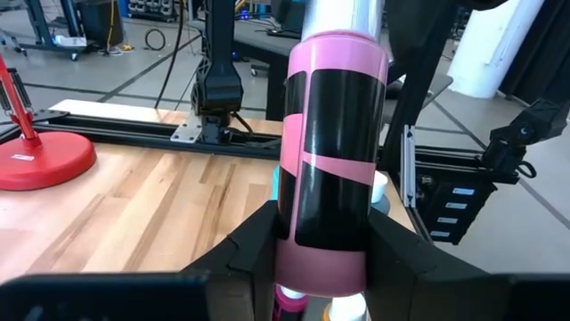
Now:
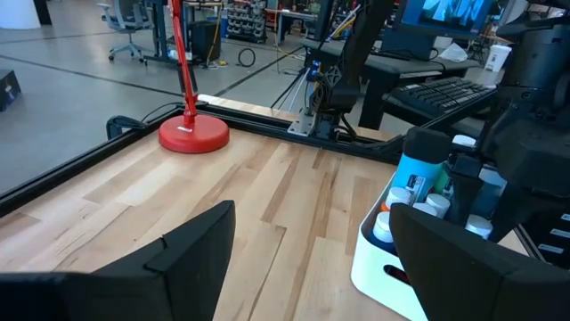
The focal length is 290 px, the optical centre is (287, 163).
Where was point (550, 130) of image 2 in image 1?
moved
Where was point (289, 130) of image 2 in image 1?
[172, 138]
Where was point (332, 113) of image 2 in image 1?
[218, 114]
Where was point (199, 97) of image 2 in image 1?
[59, 106]
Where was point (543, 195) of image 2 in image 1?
moved
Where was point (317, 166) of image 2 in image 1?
[205, 179]
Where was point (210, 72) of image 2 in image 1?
[113, 59]
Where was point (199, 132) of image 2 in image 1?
[49, 158]
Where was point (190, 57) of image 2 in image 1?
[83, 43]
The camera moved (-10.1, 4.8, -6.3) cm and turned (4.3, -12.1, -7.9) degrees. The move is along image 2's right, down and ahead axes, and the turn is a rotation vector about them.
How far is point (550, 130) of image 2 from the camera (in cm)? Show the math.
Same point in image 1: it moved, so can't triangulate
Estimated depth ~ 23.1 cm
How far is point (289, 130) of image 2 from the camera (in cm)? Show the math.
Same point in image 1: (172, 138)
Lens distortion: small
Without the rotation = (172, 138) rotated by (-4.3, 12.1, 7.9) degrees = (241, 150)
Shift in x = 241 - 289 = -48 px
Pixels from centre = 241 - 287 = -46 px
Depth = (focal length * move right - pixels from centre * move ahead) / shift = (290 * (-10.1) - (-46) * (-6.3)) / (-48) = (-2929 - 289.8) / (-48) = -3218.8 / (-48) = 67.1 cm
